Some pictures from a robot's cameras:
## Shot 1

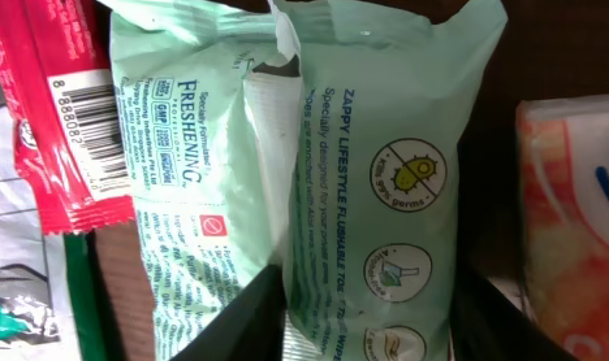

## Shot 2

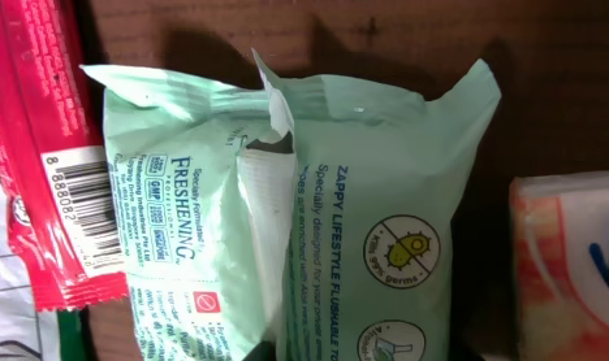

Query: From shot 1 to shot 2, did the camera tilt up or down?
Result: up
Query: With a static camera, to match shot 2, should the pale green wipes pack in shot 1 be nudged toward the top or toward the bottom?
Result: toward the bottom
